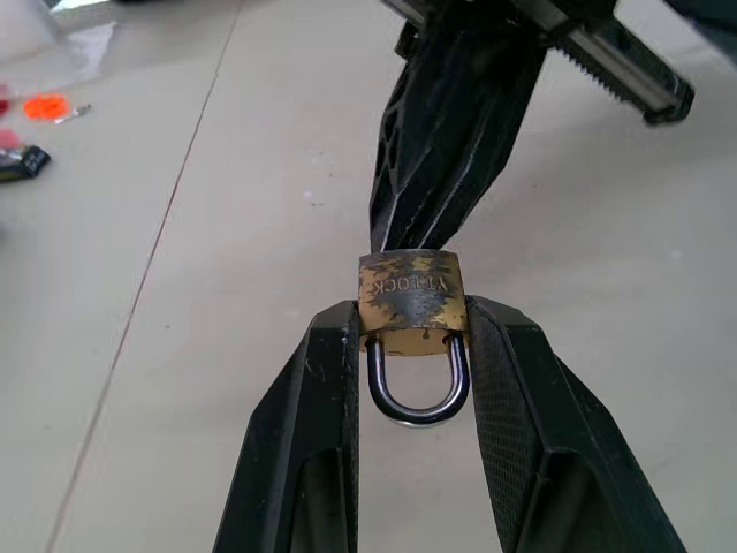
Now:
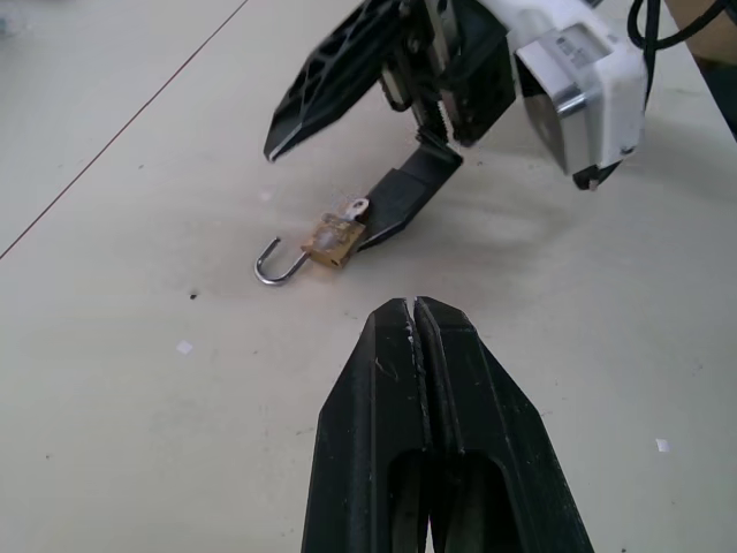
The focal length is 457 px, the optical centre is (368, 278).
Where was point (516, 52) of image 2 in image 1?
moved
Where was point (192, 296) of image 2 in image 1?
hidden
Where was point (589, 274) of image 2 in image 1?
[655, 272]
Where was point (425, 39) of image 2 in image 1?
moved
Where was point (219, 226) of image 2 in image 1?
[267, 361]
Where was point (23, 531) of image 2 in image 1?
out of view
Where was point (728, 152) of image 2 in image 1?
out of view
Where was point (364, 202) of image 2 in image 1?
moved
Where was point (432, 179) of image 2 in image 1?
moved
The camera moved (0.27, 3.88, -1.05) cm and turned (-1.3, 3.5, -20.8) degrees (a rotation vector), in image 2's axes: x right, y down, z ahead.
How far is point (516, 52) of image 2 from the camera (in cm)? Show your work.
Same point in image 1: it moved, so can't triangulate
Estimated depth ~ 16.5 cm
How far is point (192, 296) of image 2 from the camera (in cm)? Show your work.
Same point in image 1: hidden, so can't triangulate
Estimated depth ~ 20.0 cm
